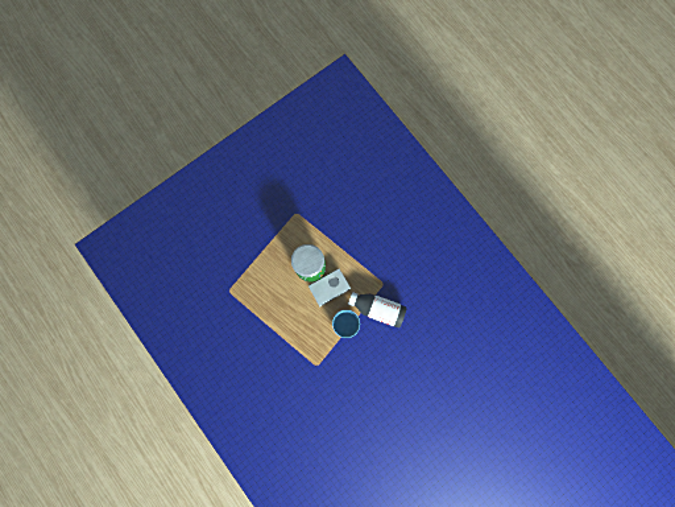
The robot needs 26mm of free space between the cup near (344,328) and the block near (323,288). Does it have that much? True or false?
True

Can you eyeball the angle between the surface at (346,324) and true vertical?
About 90°

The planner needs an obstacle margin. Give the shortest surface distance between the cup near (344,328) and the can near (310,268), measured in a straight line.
About 95mm

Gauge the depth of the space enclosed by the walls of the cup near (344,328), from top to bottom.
About 47mm

